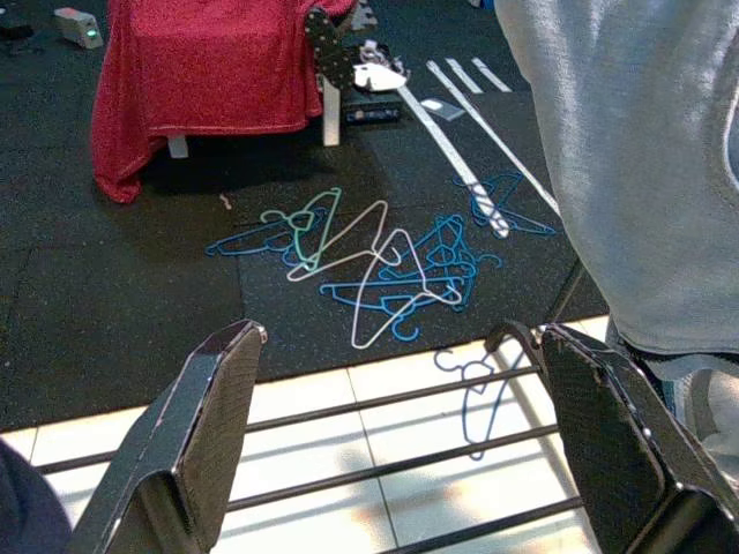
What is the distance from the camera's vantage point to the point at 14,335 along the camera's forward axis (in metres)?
0.907

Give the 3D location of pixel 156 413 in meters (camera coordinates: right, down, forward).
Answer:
(-0.036, 0.022, 0.077)

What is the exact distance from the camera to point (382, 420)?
852 mm

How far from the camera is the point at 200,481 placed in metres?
0.073

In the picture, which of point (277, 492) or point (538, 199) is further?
point (538, 199)

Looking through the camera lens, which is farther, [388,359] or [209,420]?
[388,359]

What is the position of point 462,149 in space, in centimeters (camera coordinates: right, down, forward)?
(28.1, -40.7, 151.7)

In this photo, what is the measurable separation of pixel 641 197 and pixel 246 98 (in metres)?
1.016

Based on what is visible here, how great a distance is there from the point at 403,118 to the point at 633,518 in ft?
5.432

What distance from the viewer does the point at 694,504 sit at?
65mm

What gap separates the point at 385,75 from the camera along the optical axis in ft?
5.298

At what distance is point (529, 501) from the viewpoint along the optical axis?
771mm

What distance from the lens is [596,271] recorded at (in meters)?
0.272

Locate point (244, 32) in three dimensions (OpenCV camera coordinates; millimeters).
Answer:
(-281, -524, 1011)

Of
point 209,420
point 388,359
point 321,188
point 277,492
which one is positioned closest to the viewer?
point 209,420

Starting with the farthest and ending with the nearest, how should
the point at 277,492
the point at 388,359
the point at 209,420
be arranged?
the point at 388,359 > the point at 277,492 > the point at 209,420

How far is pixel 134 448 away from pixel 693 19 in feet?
0.795

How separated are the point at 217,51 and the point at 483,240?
29.84 inches

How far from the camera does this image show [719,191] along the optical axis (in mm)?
204

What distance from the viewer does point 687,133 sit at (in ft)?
0.670

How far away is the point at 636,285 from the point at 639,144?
7.6 centimetres

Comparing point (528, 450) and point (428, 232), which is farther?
point (428, 232)

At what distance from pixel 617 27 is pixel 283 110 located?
996 mm
